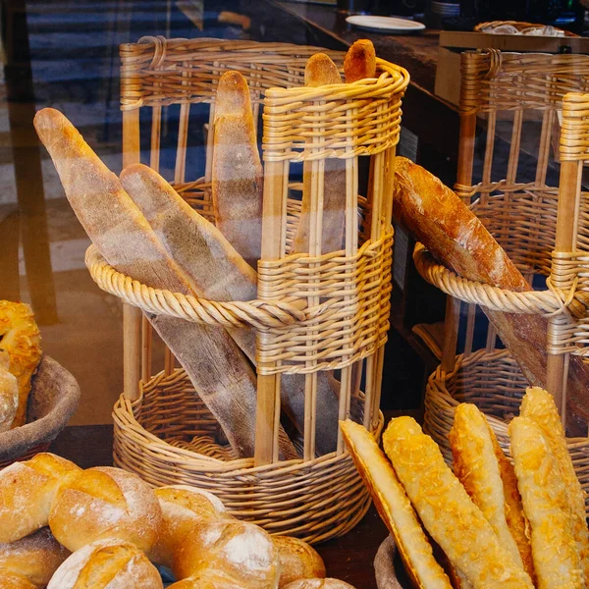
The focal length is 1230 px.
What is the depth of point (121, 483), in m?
1.23
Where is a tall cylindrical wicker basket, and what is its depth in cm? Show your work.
Position in the image: (291, 285)
Opposite edges: (263, 524), (275, 45)
Apparent size = sqrt((275 - 263)^2 + (524 - 45)^2) = 479 px
Physical size: about 55.6 cm
Distance from the camera = focal length * physical size / apparent size = 1230 * 55.6 / 479 = 142.8 cm
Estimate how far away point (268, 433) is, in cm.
142.1
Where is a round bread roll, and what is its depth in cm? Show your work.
Position in the image: (105, 509)
Opposite edges: (51, 509), (160, 509)
Apparent size = 160 - 51 = 109 px
Physical size: about 10.7 cm
Distance from the camera = focal length * physical size / apparent size = 1230 * 10.7 / 109 = 120.7 cm
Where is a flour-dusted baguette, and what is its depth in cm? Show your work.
Position in the image: (152, 271)
Opposite edges: (43, 112), (252, 454)
Apparent size = sqrt((252 - 43)^2 + (454 - 112)^2) = 401 px
Physical size: about 44.8 cm
Distance from the camera = focal length * physical size / apparent size = 1230 * 44.8 / 401 = 137.4 cm
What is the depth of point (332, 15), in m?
1.50
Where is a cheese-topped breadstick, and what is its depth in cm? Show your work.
Position in the image: (481, 470)
Opposite edges: (459, 405), (528, 570)
Apparent size = sqrt((528 - 459)^2 + (570 - 405)^2) = 179 px
Physical size: about 18.4 cm
Distance from the camera = focal length * physical size / apparent size = 1230 * 18.4 / 179 = 126.4 cm
